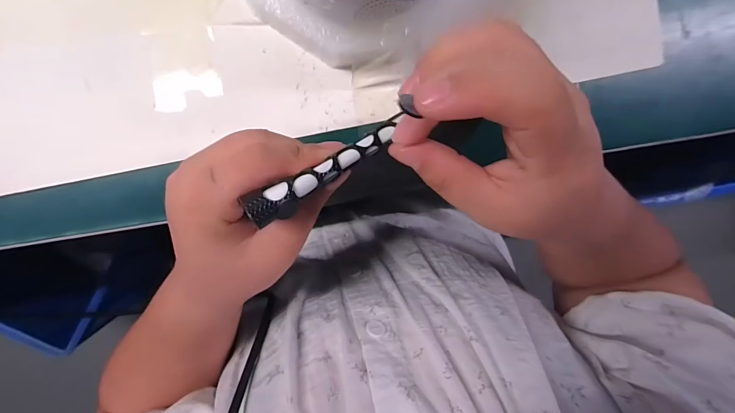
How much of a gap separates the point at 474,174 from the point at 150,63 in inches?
8.81

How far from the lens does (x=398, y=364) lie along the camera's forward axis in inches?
8.64

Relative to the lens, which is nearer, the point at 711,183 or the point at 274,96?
the point at 274,96

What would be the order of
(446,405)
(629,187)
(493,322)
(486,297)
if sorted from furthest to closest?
(629,187)
(486,297)
(493,322)
(446,405)

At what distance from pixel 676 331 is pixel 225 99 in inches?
12.68

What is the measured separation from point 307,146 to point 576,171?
10.8cm

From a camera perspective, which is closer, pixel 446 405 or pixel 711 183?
pixel 446 405

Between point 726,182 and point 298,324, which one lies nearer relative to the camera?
point 298,324

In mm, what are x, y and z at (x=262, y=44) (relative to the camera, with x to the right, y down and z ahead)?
(-71, -110, 245)

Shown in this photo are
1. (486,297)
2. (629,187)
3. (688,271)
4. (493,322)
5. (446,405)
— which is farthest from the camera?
(629,187)

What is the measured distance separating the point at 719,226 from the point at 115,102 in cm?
186.2

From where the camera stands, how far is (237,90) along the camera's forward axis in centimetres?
24.9

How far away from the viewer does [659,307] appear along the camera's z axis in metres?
0.23

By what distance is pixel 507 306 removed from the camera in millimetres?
237

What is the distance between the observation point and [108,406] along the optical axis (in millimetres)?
259

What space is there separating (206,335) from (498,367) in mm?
176

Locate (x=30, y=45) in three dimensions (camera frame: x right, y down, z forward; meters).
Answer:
(-0.215, -0.103, 0.231)

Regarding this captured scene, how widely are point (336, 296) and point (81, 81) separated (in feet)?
0.74

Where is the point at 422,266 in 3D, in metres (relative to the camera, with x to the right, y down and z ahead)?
(0.043, 0.046, 0.279)

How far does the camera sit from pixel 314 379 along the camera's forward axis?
0.693ft

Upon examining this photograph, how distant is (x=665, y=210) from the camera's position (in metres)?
1.41

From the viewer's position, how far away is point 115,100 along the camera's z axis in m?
0.24

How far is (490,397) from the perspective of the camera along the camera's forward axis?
194mm
